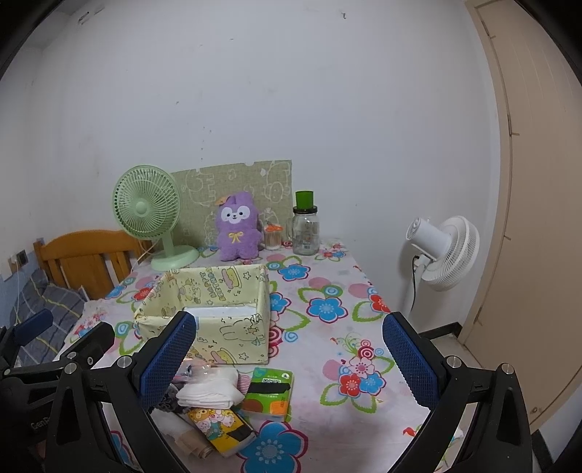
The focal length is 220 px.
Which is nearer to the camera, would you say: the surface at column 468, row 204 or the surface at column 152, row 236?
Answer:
surface at column 152, row 236
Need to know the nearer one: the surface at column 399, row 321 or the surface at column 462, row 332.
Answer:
surface at column 399, row 321
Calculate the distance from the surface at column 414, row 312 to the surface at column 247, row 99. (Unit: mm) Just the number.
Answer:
1196
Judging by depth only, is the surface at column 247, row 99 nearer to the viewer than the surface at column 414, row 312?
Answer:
yes
